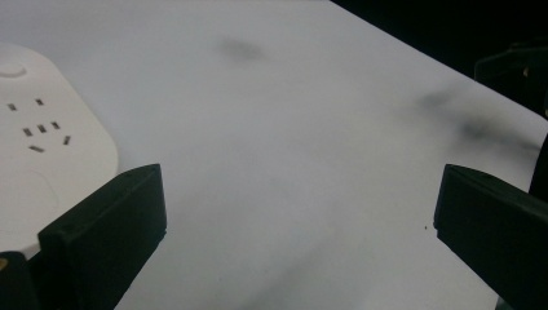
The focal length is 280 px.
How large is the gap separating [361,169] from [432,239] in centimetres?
7.6

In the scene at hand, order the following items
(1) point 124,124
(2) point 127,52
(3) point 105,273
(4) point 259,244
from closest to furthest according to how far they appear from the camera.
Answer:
(3) point 105,273, (4) point 259,244, (1) point 124,124, (2) point 127,52

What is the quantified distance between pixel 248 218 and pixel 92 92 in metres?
0.167

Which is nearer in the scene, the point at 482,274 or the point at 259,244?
the point at 482,274

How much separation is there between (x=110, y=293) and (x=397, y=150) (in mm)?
280

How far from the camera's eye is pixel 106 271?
0.061 meters

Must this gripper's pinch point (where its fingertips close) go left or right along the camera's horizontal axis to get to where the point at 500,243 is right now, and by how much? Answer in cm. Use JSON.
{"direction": "right", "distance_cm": 4.5}

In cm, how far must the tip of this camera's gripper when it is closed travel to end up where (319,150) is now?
14.4

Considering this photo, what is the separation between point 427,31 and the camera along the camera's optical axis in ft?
2.042

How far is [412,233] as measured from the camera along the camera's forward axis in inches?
8.32

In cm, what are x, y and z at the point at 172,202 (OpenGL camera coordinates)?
(-6.3, -3.0, -17.6)

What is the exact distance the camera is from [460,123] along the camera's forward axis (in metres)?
0.372

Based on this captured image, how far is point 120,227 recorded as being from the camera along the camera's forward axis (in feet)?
0.215

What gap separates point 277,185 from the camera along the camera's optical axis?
209 mm

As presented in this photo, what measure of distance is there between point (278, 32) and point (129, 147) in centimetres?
31.0

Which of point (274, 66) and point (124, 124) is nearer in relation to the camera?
point (124, 124)

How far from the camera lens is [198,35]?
34.9 centimetres

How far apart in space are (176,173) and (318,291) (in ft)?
0.387

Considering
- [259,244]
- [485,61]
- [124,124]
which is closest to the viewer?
[259,244]

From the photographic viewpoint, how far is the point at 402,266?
0.188 meters

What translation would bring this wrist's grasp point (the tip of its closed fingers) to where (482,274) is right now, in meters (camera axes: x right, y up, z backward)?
(0.044, -0.025, 0.040)

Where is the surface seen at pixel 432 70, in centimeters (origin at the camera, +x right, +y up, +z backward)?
(28.3, 14.9, -49.3)

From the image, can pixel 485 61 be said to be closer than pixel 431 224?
No

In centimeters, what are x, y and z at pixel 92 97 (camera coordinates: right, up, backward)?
(-14.5, 4.6, -22.3)

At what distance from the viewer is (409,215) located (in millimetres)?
224

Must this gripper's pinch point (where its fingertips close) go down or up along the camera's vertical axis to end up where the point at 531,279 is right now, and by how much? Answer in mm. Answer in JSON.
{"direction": "down", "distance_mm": 21}

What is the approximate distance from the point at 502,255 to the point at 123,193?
0.093 meters
